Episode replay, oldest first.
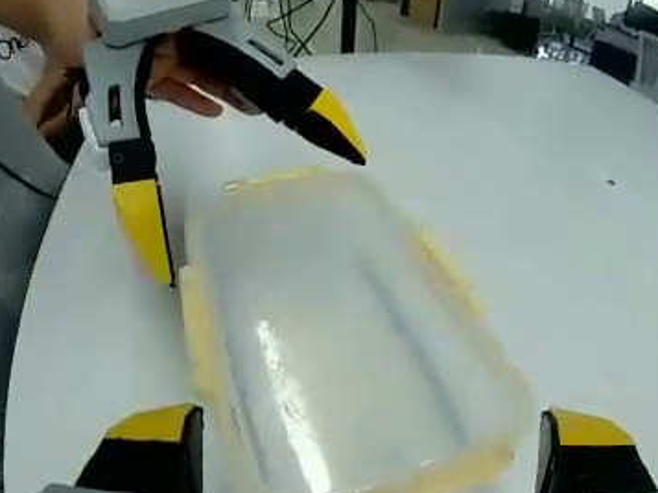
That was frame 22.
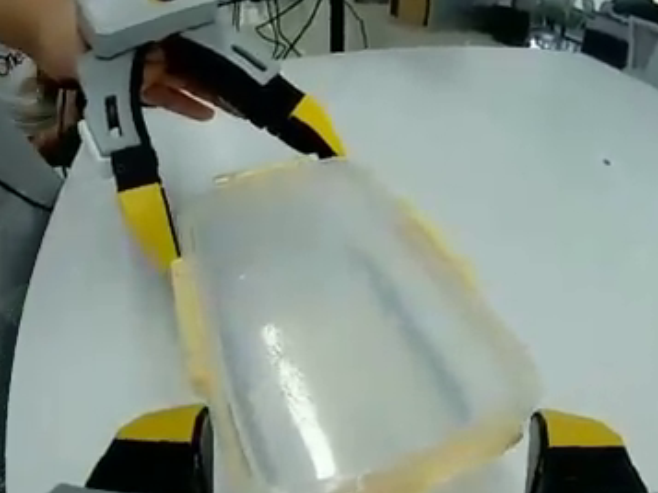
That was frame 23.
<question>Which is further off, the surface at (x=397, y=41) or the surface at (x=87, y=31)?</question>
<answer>the surface at (x=397, y=41)</answer>
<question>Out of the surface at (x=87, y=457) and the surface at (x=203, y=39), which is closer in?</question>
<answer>the surface at (x=87, y=457)</answer>
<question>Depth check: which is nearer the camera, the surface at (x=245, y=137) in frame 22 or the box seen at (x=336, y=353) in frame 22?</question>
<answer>the box seen at (x=336, y=353) in frame 22</answer>
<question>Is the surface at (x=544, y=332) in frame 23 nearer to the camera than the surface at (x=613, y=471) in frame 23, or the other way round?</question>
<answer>the surface at (x=613, y=471) in frame 23</answer>
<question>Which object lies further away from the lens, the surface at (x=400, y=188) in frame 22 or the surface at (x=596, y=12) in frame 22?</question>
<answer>the surface at (x=596, y=12) in frame 22</answer>
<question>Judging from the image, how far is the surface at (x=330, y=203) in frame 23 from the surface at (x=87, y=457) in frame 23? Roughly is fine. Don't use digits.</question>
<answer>twenty centimetres</answer>
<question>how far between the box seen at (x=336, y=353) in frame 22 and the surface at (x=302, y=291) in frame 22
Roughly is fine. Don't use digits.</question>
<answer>five centimetres</answer>
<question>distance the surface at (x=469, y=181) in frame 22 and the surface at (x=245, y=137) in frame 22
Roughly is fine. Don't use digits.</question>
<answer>twenty-four centimetres</answer>
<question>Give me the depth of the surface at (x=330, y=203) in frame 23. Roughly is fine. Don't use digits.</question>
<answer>twenty centimetres</answer>
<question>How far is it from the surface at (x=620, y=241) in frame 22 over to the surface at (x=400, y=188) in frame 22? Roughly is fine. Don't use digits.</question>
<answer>twenty-two centimetres</answer>
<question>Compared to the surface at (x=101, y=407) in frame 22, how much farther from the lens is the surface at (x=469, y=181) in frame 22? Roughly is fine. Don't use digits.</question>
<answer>seventeen centimetres</answer>
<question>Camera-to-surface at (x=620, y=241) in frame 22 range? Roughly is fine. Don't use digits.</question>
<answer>twenty-nine centimetres</answer>
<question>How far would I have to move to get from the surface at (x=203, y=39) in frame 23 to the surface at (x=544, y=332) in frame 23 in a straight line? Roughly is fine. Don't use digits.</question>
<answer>twenty-seven centimetres</answer>
